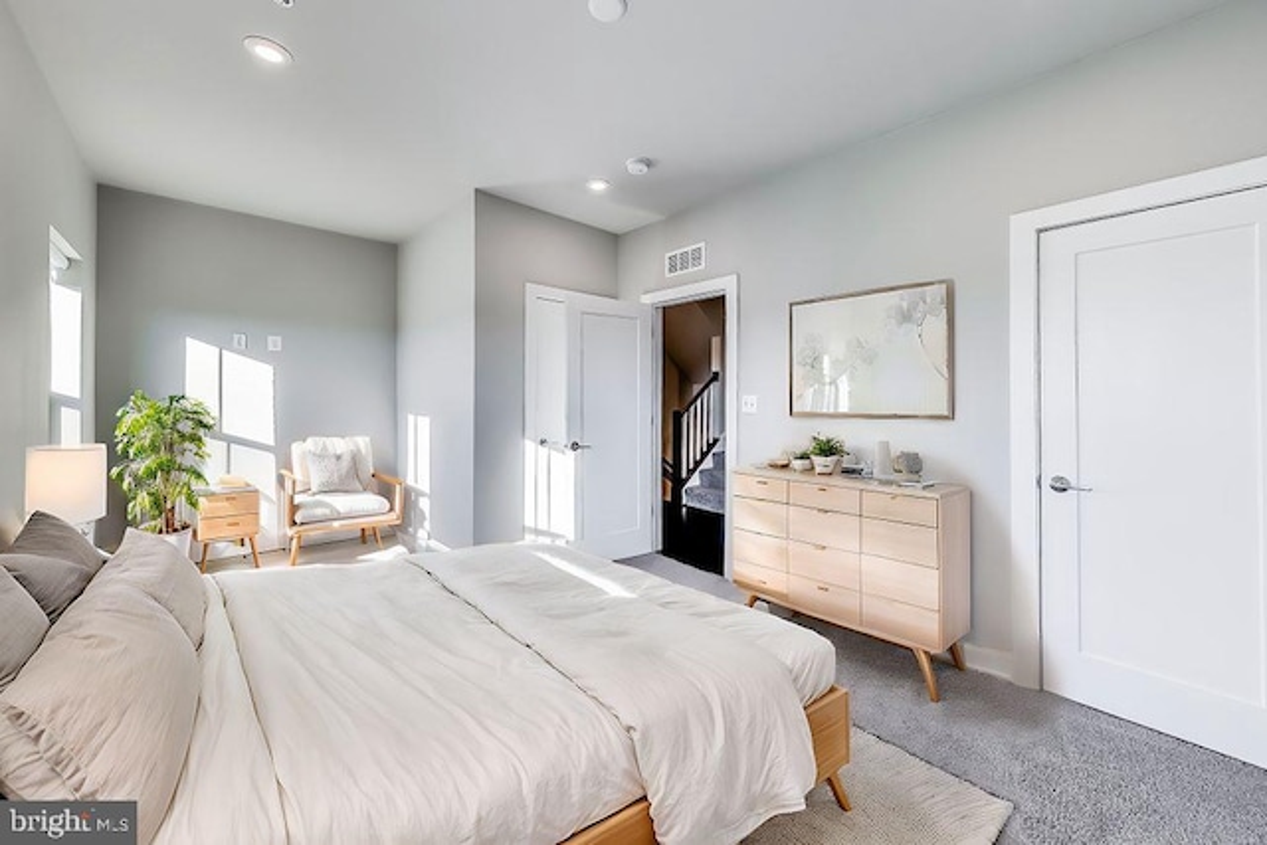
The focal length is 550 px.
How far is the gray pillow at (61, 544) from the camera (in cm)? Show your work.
Endpoints: (18, 533), (107, 557)
True size ≈ 28.7 cm
Size in pixels = √((107 − 18)² + (557 − 533)²) = 92 px
Distance from the camera = focal length × true size ÷ size in pixels = 550 × 28.7 ÷ 92 = 171.6 cm
